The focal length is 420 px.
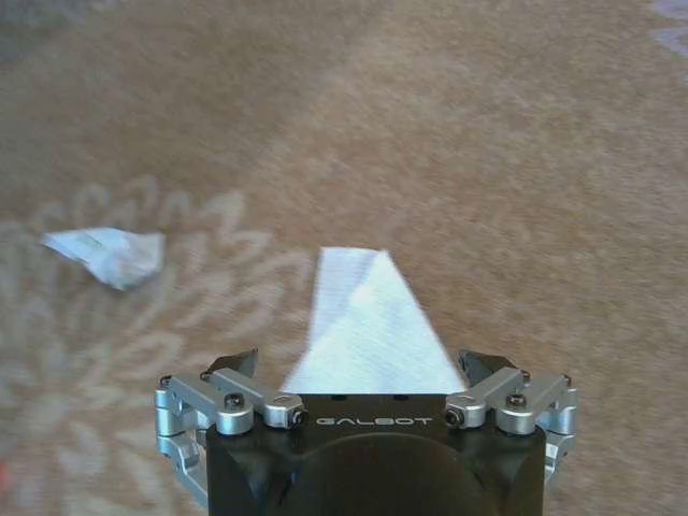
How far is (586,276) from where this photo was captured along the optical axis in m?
0.28

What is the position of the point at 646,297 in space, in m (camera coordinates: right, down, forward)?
(0.203, 0.024, 0.276)

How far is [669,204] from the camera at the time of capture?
1.014 ft

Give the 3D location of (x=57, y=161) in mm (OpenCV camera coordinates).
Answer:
(-273, -97, 404)

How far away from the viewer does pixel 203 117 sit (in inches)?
16.20

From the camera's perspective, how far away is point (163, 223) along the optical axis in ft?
1.16

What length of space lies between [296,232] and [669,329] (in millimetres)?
260

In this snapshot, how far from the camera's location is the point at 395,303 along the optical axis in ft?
0.94

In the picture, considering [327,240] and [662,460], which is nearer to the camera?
[662,460]

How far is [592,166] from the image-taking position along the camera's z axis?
33.0 centimetres

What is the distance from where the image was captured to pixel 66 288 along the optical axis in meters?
0.33

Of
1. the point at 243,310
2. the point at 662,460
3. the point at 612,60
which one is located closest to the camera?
the point at 662,460

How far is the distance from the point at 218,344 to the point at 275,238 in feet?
0.30

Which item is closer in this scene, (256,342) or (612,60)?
(256,342)

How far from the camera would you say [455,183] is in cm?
33.7

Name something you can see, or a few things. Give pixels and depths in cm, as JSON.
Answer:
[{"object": "crumpled white scrap", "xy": [108, 255], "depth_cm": 31.2}, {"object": "white folded paper", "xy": [371, 328], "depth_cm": 28.1}]

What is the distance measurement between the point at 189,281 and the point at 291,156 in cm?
13.9

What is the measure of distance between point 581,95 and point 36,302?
49.3 centimetres
